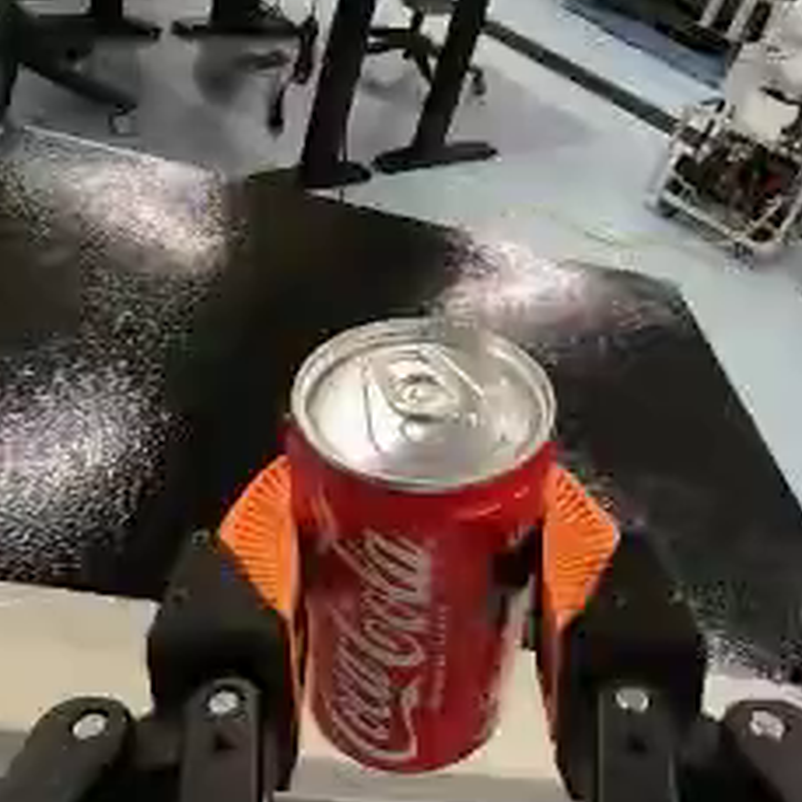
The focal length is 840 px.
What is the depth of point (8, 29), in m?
2.27
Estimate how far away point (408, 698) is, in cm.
14.6
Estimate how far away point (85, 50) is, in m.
2.46
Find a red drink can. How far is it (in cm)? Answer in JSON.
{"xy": [408, 593], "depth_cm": 13.1}
